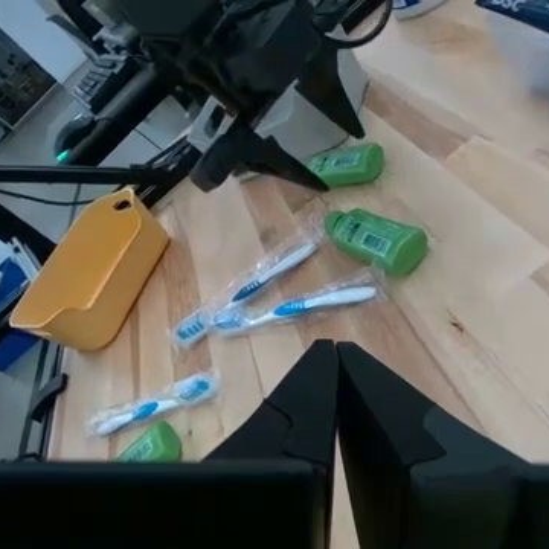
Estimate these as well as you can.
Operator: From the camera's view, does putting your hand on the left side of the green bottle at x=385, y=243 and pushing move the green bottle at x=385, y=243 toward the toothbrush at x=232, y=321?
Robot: No
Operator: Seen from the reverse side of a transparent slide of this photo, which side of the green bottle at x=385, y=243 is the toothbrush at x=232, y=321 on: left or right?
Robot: Right
